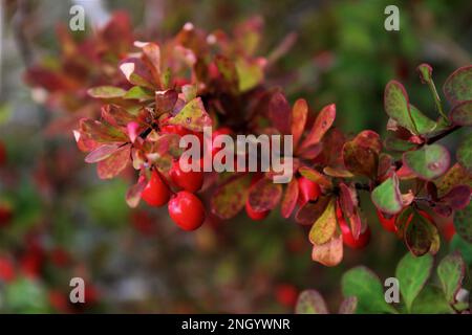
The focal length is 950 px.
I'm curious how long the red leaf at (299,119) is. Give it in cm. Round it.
1 cm
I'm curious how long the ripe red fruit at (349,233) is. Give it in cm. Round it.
1 cm
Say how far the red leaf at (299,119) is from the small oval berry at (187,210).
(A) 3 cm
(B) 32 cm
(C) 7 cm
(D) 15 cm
A
